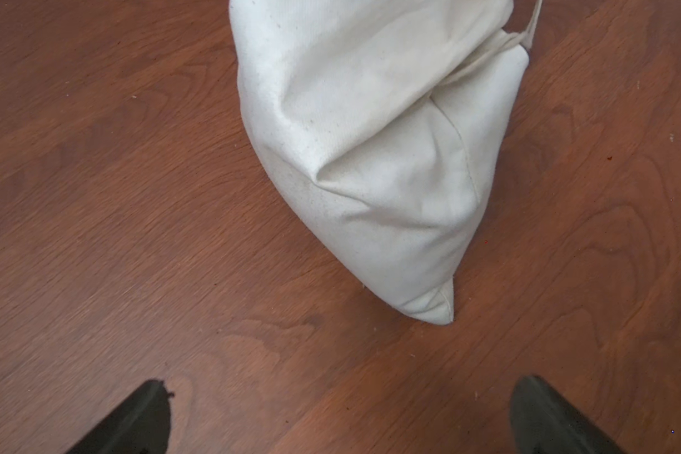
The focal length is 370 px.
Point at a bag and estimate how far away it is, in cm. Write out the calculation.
Location: (379, 60)
Edge pixels: (234, 38), (512, 103)
Size in pixels = sqrt((512 - 234)^2 + (103 - 38)^2) = 285 px
Physical size ≈ 11.8 cm
Distance = focal length * physical size / size in pixels = 370 * 11.8 / 285 = 15.3 cm
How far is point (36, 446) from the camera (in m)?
0.194
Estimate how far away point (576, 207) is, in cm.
24.6
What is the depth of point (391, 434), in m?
0.198
